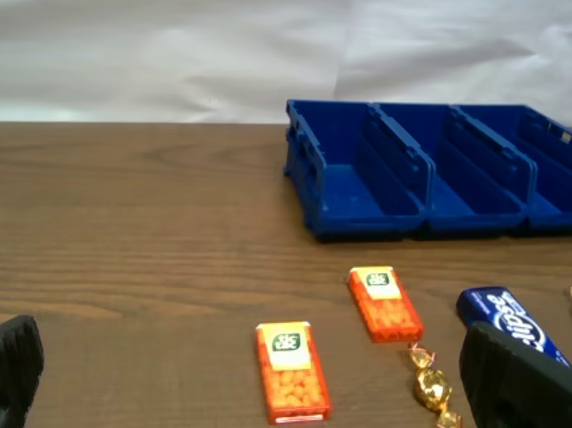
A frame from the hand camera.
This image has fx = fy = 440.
Question: What's the left-right separation from the fingertips to the blue three-compartment tray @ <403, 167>, in m?
Answer: 0.132 m right

Question: How far apart sideways are the gripper tips and the gold candy @ <432, 388>, and in what direction, in m?
Answer: 0.112 m right

Question: How far forward, along the gripper's axis, is the blue three-compartment tray from the tips of the jaws, in m?
Answer: Roughly 0.316 m

